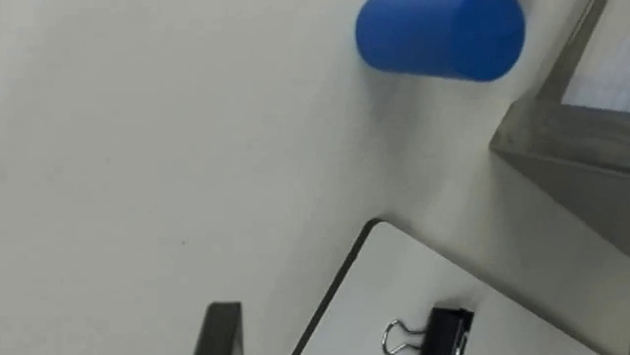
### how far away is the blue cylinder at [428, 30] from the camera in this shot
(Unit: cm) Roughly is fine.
24 centimetres

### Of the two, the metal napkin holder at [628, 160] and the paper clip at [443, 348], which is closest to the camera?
the metal napkin holder

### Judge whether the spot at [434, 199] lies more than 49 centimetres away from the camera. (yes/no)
no

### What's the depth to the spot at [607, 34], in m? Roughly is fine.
0.31 metres

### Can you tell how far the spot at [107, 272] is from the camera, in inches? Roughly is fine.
10 inches

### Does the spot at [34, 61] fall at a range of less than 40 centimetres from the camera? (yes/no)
yes

